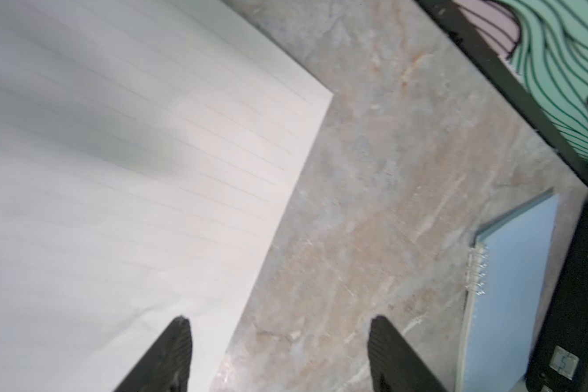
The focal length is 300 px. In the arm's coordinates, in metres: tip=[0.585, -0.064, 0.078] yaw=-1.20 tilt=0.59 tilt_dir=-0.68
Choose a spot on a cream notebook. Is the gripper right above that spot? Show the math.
Cream notebook: pixel (80, 180)
Where the gripper would land: (213, 239)
Gap right in the picture ≈ -0.053 m
Gap up in the picture ≈ 0.037 m
Picture right, in the arm's axes = (cos(yaw), sin(yaw)) = (cos(-1.20), sin(-1.20)) = (0.362, -0.932)
Picture up, in the arm's axes = (-sin(yaw), cos(yaw)) = (0.932, 0.362)
Move = gap right × picture right + gap up × picture up = -0.053 × (0.362, -0.932) + 0.037 × (0.932, 0.362) = (0.015, 0.063) m
Goal = tip + move = (0.585, -0.064) + (0.015, 0.063) = (0.600, -0.001) m
Distance to move = √(0.015² + 0.063²) = 0.065 m
Lined up (within 0.02 m)? 0.065 ≥ 0.02, so no
